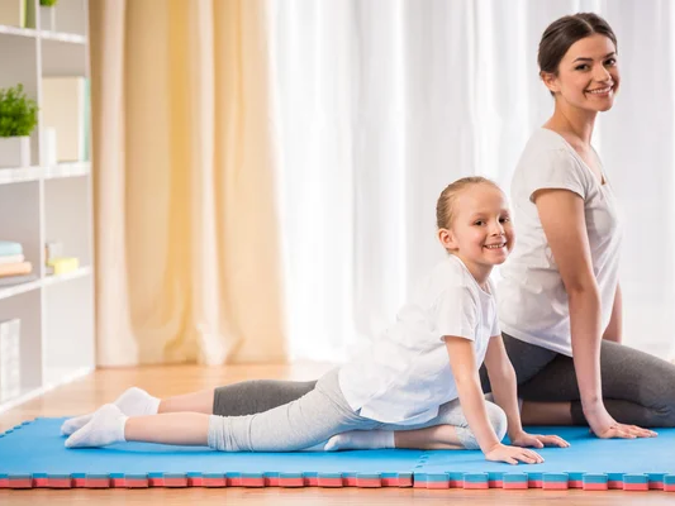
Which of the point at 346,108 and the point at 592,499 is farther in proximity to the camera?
the point at 346,108

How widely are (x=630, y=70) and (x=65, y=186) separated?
1.96m

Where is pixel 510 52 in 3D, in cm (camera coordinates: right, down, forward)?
(60, -69, 644)

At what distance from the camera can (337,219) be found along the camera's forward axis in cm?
662

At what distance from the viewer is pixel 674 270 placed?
6.41 m

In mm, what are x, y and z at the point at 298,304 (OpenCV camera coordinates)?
(-140, 183, 6692)

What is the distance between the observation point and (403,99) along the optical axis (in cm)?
652

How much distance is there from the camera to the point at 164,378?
6078 millimetres

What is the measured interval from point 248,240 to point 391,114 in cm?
67

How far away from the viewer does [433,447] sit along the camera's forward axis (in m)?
4.16

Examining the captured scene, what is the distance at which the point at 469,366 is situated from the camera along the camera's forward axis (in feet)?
12.6

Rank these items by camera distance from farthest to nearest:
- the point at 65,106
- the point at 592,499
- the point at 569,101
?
the point at 65,106
the point at 569,101
the point at 592,499

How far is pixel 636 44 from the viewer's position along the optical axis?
6359mm

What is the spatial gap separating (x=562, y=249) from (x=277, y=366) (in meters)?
2.35

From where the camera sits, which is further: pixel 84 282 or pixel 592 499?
pixel 84 282

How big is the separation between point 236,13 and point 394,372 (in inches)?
108

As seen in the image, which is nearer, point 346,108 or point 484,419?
point 484,419

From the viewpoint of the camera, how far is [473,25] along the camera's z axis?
6434 mm

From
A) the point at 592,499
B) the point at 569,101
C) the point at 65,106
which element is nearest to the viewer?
the point at 592,499

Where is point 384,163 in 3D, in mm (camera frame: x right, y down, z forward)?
(163, -311, 6537)

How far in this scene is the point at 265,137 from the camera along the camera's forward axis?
21.3 ft

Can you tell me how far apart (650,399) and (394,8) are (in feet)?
8.08

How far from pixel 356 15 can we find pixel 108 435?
105 inches
